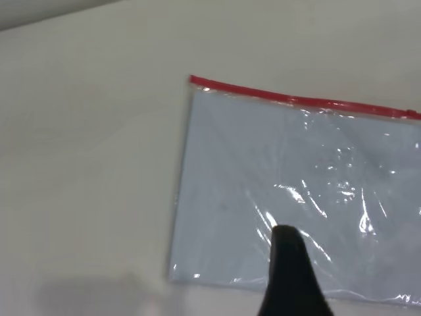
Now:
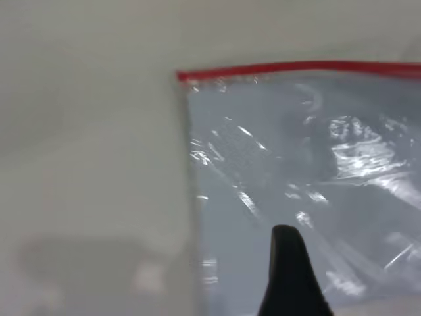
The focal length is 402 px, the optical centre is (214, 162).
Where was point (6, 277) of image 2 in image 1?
[60, 230]
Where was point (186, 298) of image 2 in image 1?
[201, 254]
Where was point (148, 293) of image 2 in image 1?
[170, 249]
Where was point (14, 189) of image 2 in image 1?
[67, 163]
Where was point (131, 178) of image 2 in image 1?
[158, 158]
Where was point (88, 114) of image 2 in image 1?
[125, 107]
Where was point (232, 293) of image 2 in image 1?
[239, 252]
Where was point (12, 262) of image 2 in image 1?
[64, 219]
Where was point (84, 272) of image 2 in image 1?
[120, 230]
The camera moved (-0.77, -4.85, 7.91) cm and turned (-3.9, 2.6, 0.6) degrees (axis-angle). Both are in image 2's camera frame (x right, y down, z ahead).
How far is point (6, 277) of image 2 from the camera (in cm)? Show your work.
Same point in image 1: (60, 230)
Lens distortion: small
With the camera's turn undone = (60, 230) rotated by (3.9, -2.6, -0.6) degrees = (41, 205)
Parallax in y = 205 - 277 = -72 px
Pixels from centre = 205 - 162 = 43 px
Depth = (focal length * move down - pixels from centre * move ahead) / parallax = (402 * (-4.85) - 43 * 7.91) / (-72) = (-1949.7 - 340.13) / (-72) = -2289.83 / (-72) = 31.8 cm
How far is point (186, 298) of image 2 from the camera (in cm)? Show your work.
Same point in image 1: (201, 254)
Lens distortion: small
With the camera's turn undone = (201, 254) rotated by (3.9, -2.6, -0.6) degrees = (184, 226)
Parallax in y = 226 - 298 = -72 px
Pixels from centre = 226 - 162 = 64 px
Depth = (focal length * move down - pixels from centre * move ahead) / parallax = (402 * (-4.85) - 64 * 7.91) / (-72) = (-1949.7 - 506.24) / (-72) = -2455.94 / (-72) = 34.1 cm
